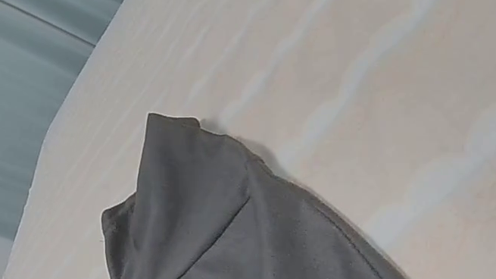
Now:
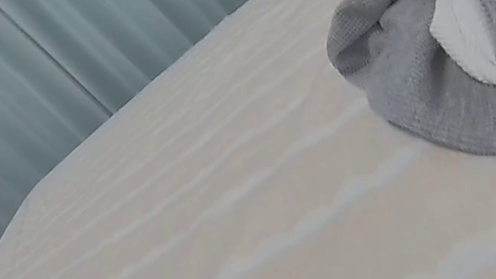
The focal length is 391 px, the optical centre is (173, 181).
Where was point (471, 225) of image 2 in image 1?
[308, 1]
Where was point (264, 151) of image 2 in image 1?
[206, 14]
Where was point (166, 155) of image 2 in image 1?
[146, 49]
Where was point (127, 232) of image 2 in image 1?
[130, 110]
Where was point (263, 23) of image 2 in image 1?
out of view
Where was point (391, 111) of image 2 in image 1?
out of view
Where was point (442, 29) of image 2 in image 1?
out of view
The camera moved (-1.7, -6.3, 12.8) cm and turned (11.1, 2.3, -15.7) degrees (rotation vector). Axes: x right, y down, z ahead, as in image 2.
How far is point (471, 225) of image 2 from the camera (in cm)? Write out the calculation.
Same point in image 1: (308, 1)
Lens distortion: too large to triangulate
Estimated depth ≈ 13.6 cm
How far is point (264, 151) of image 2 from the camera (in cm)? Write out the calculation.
Same point in image 1: (206, 14)
Lens distortion: too large to triangulate
Estimated depth ≈ 31.4 cm
